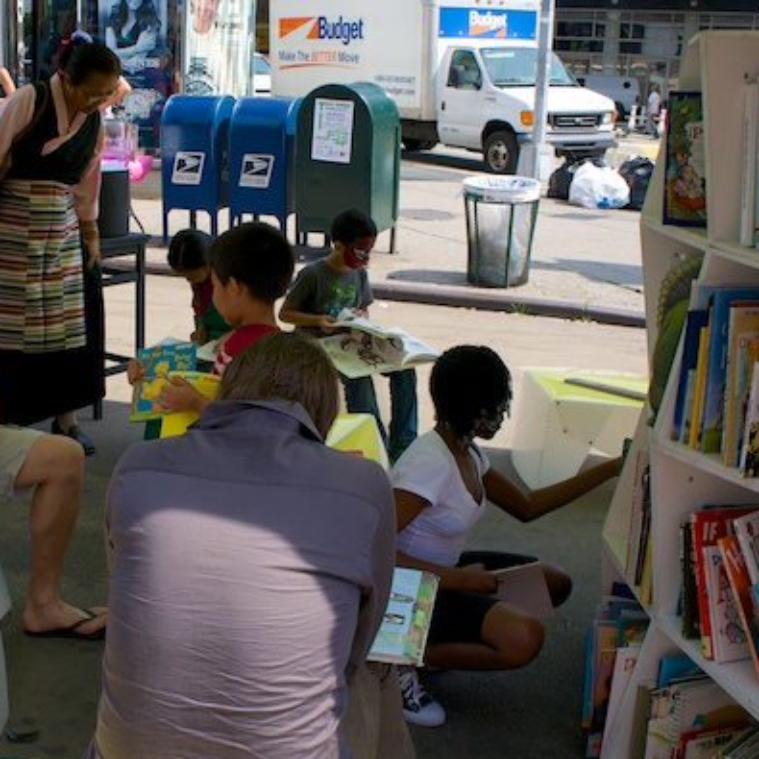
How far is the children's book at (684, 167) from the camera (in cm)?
321.3
